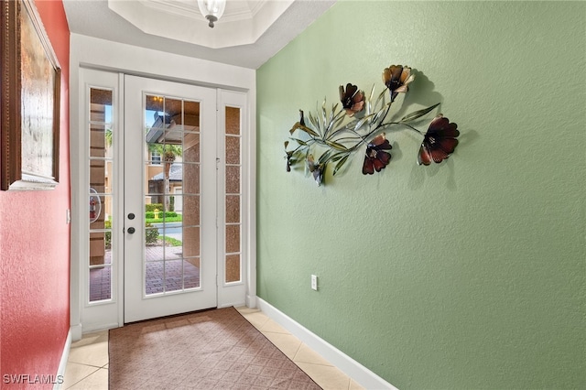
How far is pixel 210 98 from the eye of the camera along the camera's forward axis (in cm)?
332

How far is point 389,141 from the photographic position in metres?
1.86

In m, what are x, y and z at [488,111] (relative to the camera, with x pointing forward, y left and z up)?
(1.38, -0.81, 0.35)

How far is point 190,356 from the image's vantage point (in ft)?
7.85

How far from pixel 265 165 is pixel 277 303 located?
1319mm

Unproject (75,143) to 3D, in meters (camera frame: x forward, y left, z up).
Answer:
(2.70, 1.76, 0.42)

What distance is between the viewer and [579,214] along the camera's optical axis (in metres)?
1.12

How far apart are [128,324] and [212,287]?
79cm

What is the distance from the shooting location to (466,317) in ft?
4.83

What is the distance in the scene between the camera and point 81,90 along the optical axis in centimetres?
279

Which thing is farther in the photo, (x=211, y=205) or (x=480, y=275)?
(x=211, y=205)

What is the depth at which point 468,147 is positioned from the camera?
1458 millimetres

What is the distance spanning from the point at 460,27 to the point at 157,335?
2939 mm

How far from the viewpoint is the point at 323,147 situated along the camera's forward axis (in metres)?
2.44

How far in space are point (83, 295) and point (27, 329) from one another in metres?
1.73

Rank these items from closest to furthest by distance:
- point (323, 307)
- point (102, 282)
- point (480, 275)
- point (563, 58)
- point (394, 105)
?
1. point (563, 58)
2. point (480, 275)
3. point (394, 105)
4. point (323, 307)
5. point (102, 282)

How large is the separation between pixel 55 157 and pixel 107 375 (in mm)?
1417

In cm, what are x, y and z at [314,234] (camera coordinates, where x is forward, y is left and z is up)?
(254, -16, -30)

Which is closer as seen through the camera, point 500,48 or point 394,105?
point 500,48

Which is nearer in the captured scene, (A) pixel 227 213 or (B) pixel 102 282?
(B) pixel 102 282

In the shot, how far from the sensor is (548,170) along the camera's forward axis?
1.20 meters

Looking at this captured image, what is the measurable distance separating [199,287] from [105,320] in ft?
2.70

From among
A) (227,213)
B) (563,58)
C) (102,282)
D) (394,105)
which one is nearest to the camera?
(563,58)
